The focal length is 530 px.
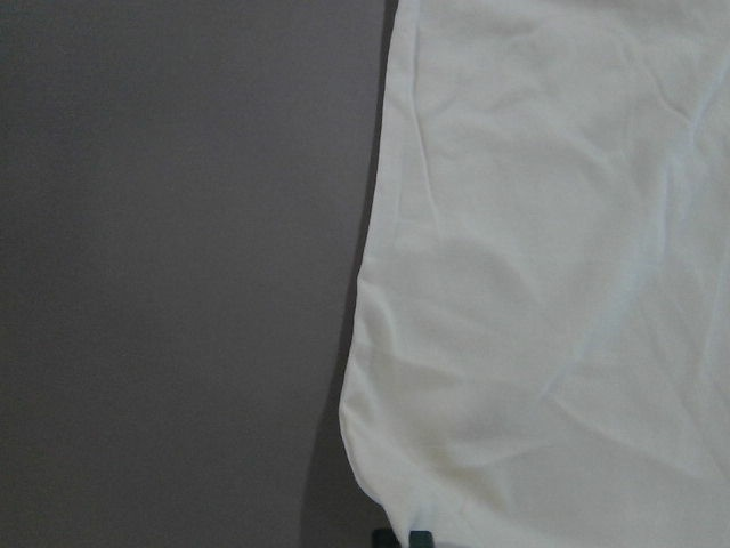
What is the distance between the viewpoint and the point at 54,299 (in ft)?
0.57

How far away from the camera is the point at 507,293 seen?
0.644 ft

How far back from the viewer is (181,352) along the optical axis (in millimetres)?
177

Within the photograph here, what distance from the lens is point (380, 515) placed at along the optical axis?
7.13 inches

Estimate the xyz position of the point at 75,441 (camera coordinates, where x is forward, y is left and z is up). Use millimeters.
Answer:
(169, 93, -53)

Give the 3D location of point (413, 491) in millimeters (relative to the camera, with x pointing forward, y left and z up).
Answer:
(172, -16, -70)

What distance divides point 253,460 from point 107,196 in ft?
0.33

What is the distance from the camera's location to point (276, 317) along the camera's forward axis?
183mm

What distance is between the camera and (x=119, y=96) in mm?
184

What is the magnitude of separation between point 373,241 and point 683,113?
137mm

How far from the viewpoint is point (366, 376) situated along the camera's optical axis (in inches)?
7.29

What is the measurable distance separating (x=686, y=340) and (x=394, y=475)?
12.6 cm

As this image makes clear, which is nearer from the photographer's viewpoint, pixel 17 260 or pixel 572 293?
pixel 17 260

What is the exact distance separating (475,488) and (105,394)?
0.13 meters

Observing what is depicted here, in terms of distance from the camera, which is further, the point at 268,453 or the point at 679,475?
the point at 679,475

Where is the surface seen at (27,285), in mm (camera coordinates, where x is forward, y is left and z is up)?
(172, 110, -3)

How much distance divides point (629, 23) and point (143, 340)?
0.22 m

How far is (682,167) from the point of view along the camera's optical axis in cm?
21.0

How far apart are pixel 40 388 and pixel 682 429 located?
8.98 inches

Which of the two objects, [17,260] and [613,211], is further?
[613,211]

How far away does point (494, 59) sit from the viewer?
0.20 metres
